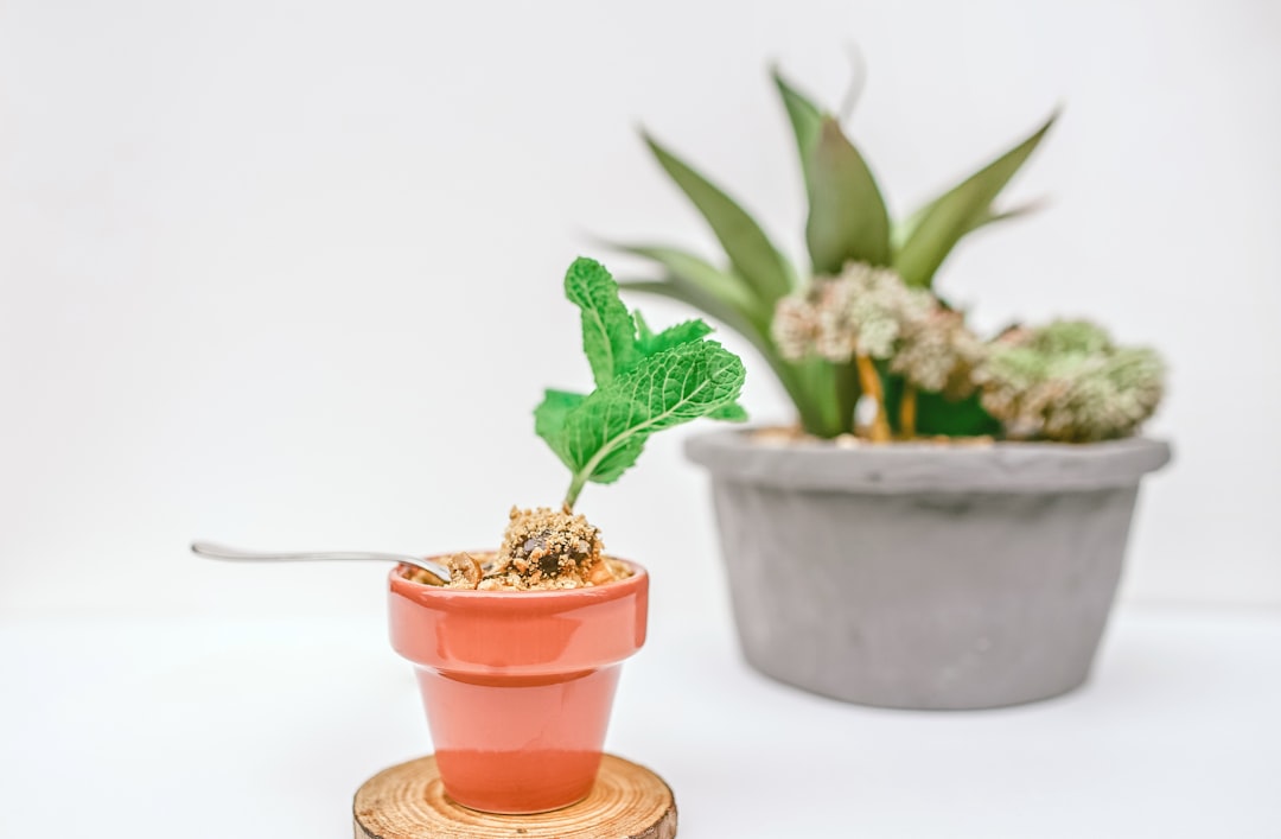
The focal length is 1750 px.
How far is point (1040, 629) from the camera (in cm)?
57.1
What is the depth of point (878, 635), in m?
0.57
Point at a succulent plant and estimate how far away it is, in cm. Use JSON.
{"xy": [830, 253], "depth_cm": 59.5}
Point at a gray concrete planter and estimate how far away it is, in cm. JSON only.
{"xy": [924, 563], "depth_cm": 56.3}
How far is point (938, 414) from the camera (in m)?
0.63
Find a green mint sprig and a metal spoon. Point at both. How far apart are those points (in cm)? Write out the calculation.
Green mint sprig: pixel (631, 383), depth ≈ 45.2 cm
Metal spoon: pixel (314, 554), depth ≈ 45.1 cm
Difference across the image ≈ 9.3 cm
Depth difference = 45.2 − 45.1 = 0.1 cm
Total distance = √(difference across the image² + depth difference²) = √(9.3² + 0.1²) = 9.3 cm
